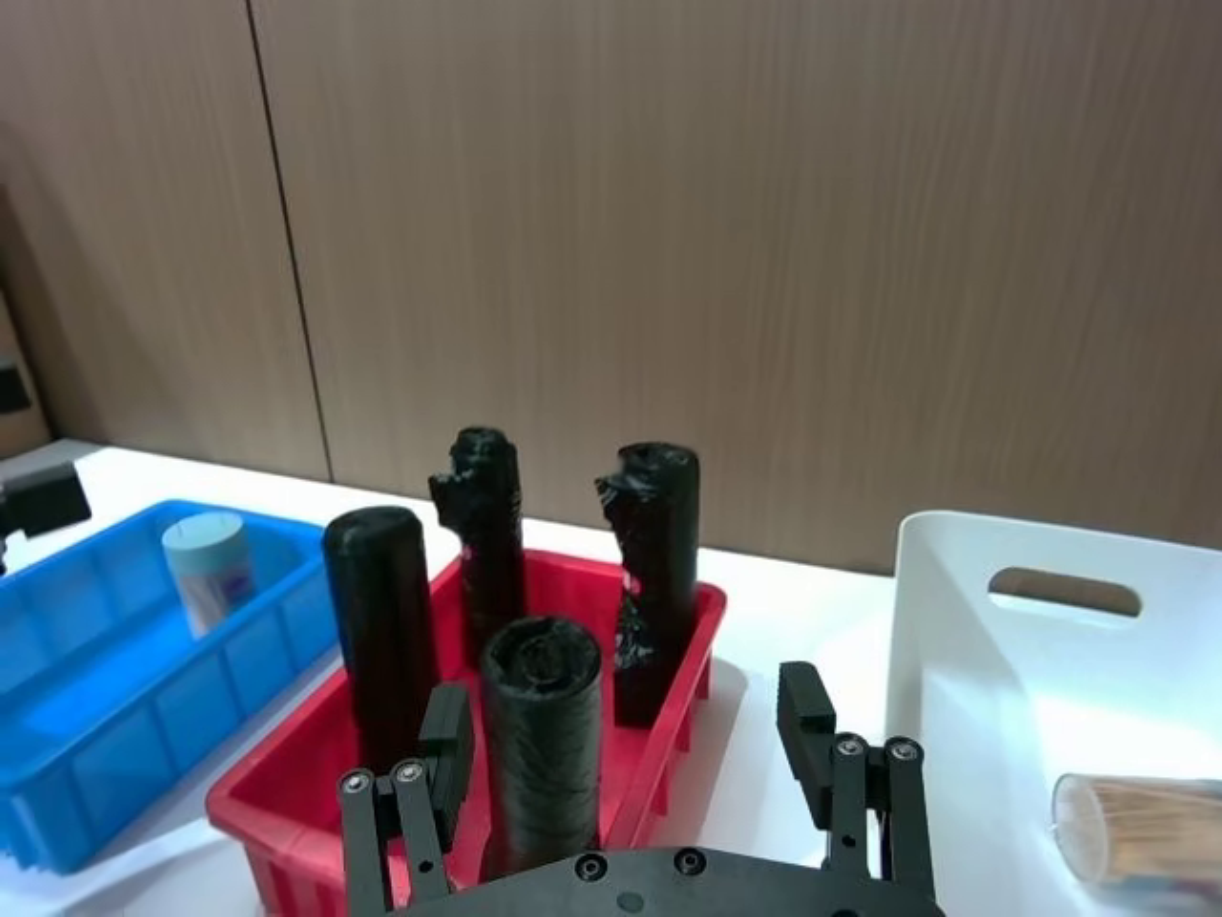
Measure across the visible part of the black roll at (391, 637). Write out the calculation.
True size ≈ 4.0 cm
Edges: (343, 646), (432, 631)
Size in pixels = sqrt((432 - 343)^2 + (646 - 631)^2) = 90 px
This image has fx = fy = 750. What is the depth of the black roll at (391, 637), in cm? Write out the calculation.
Depth = focal length * true size / size in pixels = 750 * 4.0 / 90 = 33.3 cm
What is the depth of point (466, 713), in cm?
15.0
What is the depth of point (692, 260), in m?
0.552
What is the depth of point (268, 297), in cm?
69.5
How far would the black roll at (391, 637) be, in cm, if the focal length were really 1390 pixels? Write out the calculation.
Depth = focal length * true size / size in pixels = 1390 * 4.0 / 90 = 61.8 cm
